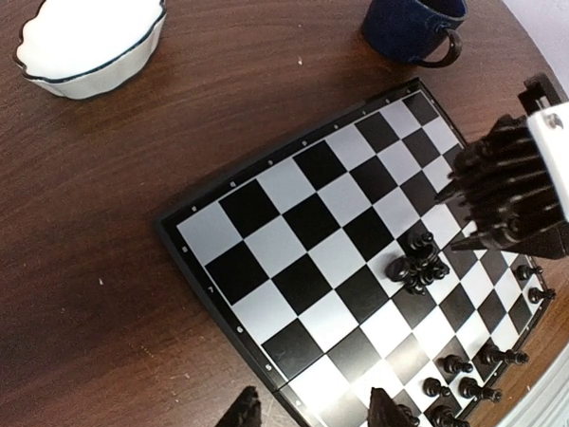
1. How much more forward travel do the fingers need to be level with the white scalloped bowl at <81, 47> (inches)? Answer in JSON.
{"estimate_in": 7.7}
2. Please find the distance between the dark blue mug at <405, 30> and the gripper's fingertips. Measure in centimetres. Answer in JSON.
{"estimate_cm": 30.9}
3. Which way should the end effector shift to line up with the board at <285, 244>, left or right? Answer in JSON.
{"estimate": "left"}
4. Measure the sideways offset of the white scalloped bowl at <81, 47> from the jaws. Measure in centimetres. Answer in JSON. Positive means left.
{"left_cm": 21.7}
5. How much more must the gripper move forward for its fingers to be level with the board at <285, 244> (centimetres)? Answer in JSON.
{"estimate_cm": 13.3}
